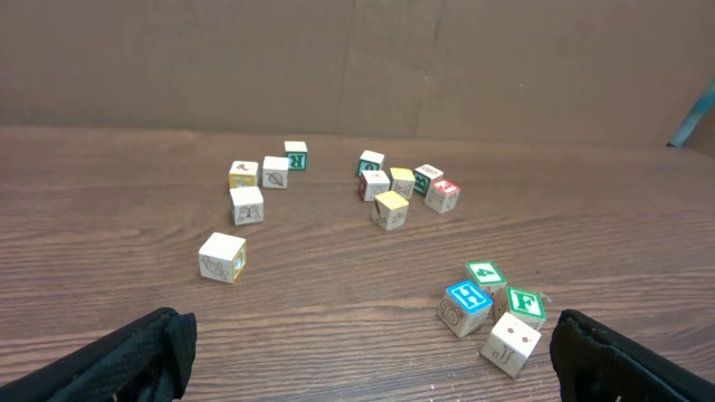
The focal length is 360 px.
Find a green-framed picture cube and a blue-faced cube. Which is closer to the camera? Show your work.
Green-framed picture cube: at (483, 271), depth ≈ 33.7 cm
Blue-faced cube: at (465, 306), depth ≈ 29.7 cm
Comparison: 29.7 < 33.7
Answer: blue-faced cube
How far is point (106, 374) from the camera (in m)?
0.067
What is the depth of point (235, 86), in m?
0.560
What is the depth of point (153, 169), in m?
0.458
